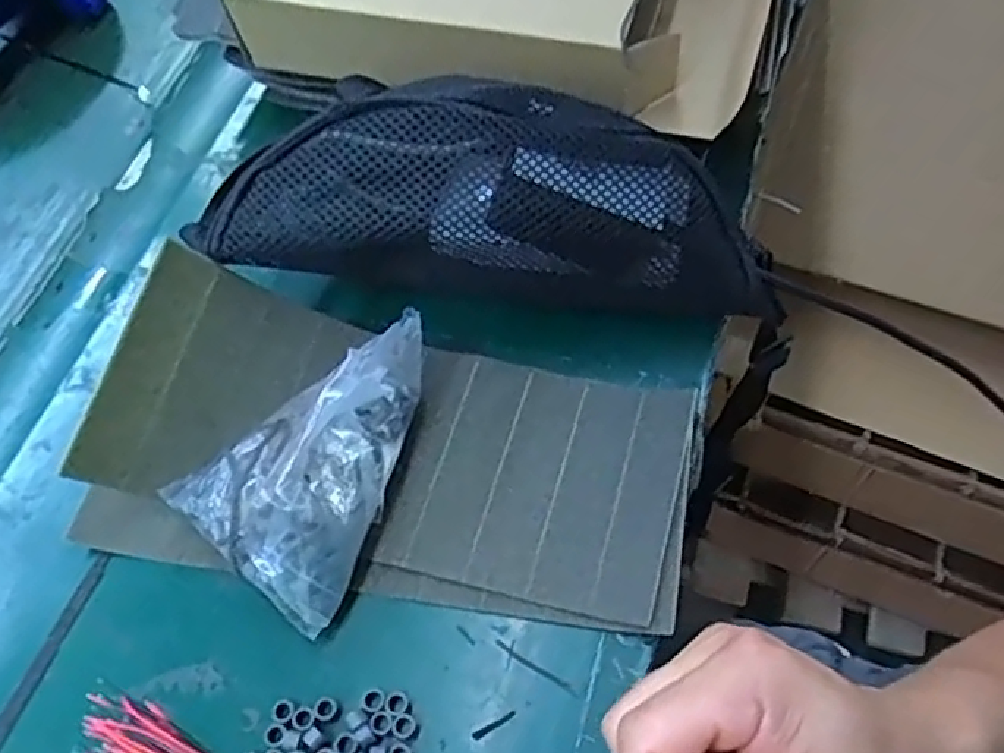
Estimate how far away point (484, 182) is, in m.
0.40
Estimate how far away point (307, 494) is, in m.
0.37
